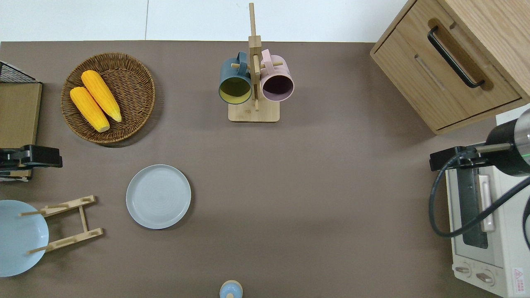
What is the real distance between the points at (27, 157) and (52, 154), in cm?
4.9
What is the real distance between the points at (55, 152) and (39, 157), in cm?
3.4
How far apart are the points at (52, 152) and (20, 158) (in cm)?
4.7
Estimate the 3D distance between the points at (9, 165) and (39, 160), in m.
0.041
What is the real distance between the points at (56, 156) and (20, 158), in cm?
5.0
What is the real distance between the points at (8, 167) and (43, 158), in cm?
4.8
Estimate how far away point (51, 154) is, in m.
0.469
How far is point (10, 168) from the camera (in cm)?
43.6
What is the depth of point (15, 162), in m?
0.428
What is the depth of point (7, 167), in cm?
43.3
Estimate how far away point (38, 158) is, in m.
0.435
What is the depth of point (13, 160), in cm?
42.3
